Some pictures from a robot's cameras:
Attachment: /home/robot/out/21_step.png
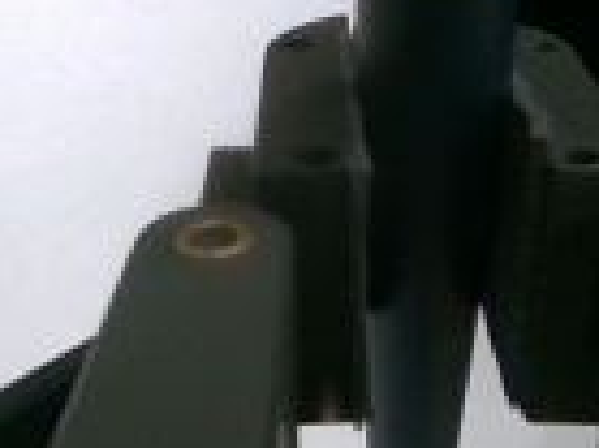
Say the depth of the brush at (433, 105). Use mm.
93 mm.
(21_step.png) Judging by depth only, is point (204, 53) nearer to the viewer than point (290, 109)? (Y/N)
N.
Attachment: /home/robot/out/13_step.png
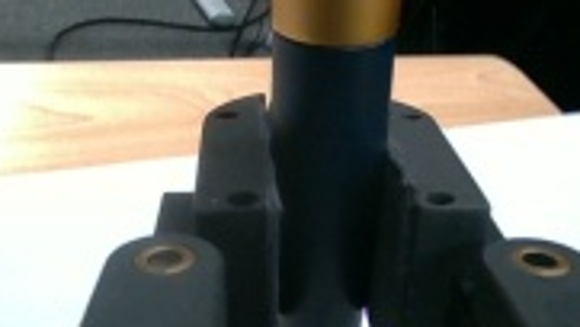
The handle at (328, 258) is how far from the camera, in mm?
103 mm.
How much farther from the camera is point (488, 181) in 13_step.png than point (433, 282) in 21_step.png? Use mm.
340 mm.
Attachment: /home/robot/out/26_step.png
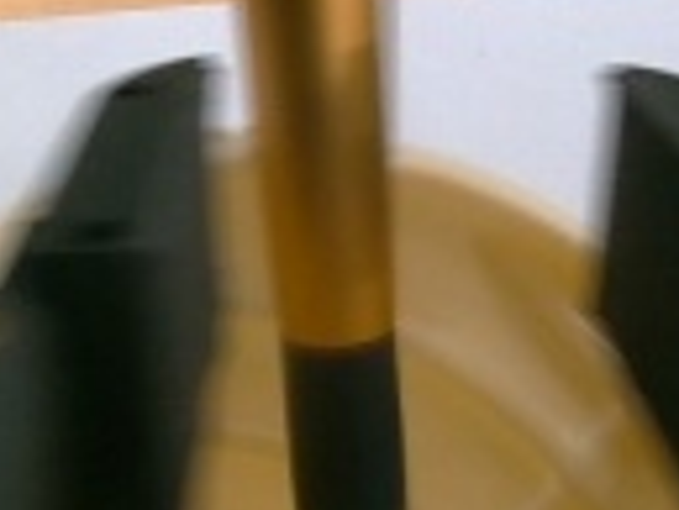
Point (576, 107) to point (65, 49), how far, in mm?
148 mm.
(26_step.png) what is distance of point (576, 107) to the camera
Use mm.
335 mm.
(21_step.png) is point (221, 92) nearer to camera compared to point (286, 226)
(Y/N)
N.
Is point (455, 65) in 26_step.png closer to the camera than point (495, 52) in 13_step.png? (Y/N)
Y.
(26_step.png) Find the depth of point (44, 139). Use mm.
251 mm.
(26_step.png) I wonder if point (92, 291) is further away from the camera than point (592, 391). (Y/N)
N.
